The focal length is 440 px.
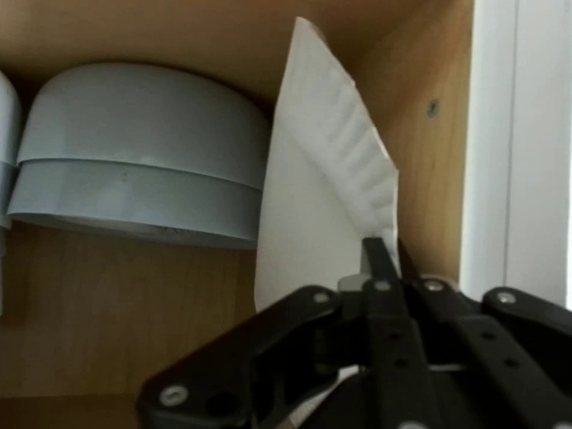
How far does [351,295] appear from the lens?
12.8 centimetres

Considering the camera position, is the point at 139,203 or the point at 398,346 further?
the point at 139,203

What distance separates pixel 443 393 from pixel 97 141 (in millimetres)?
229

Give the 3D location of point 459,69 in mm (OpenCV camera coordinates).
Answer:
(62, -52, 154)

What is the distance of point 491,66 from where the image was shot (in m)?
0.151

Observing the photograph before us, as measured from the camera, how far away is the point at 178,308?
1.441ft

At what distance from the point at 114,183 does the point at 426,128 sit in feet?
0.560

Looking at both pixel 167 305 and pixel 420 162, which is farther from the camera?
pixel 167 305

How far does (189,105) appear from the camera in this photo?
0.271m

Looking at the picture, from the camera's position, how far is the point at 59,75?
27.8 cm

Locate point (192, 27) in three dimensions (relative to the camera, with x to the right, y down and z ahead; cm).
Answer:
(-4.7, -9.4, 22.0)

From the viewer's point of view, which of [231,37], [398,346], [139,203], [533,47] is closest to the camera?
[398,346]

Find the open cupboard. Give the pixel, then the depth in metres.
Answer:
[154, 310], 0.433 metres

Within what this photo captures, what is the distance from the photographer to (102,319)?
419 millimetres

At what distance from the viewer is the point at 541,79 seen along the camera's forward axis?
0.142m

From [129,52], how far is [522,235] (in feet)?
0.746

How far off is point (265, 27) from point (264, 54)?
0.101 ft

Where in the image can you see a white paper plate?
(315, 196)

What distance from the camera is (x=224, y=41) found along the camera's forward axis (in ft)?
0.766
